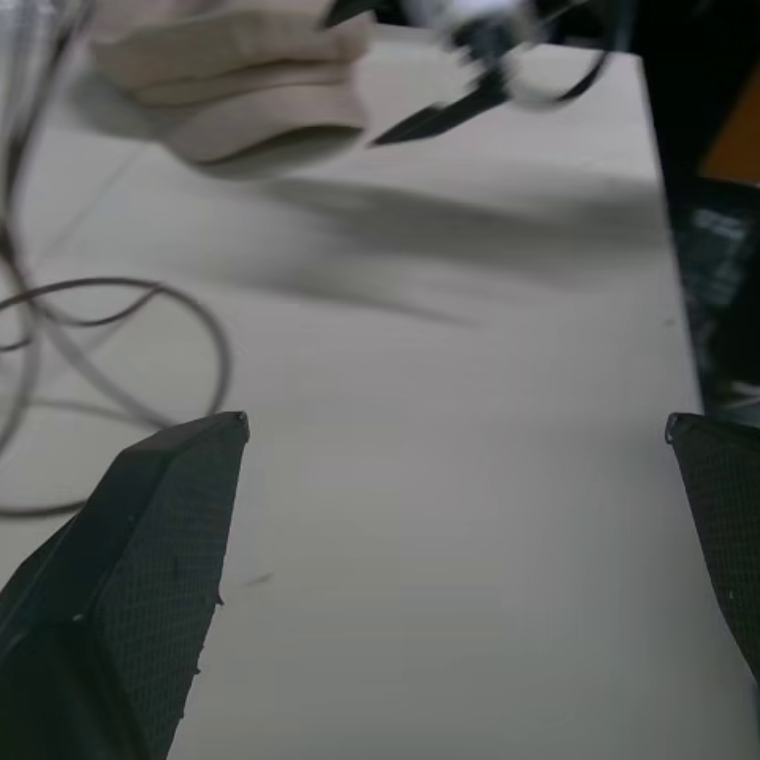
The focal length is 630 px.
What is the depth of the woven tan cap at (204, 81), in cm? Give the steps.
Physical span ≈ 18.4 cm
Edge pixels: (113, 81), (350, 81)
Span in pixels = 350 − 113 = 237 px
Depth = focal length × physical span / span in pixels = 630 × 18.4 / 237 = 48.9 cm
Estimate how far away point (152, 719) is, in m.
0.066
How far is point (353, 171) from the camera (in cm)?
44.4
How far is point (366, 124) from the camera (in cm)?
48.2
